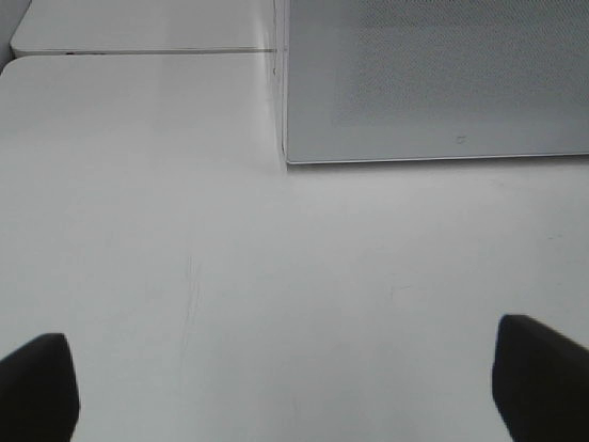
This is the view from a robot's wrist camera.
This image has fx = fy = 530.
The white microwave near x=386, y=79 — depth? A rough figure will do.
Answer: 18 inches
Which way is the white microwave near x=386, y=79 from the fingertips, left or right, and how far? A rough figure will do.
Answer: right by 4 inches
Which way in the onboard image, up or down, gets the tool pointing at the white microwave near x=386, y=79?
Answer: up
